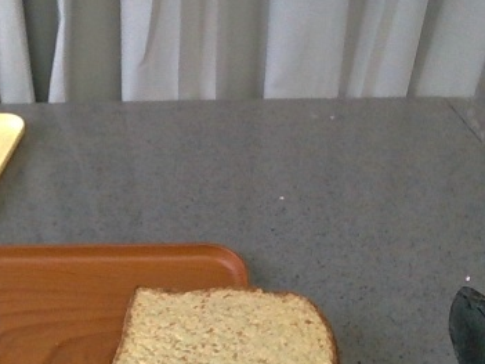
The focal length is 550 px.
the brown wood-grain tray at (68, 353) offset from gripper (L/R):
8cm to the left
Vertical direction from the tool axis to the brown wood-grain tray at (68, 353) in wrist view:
down
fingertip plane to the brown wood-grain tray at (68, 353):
19cm
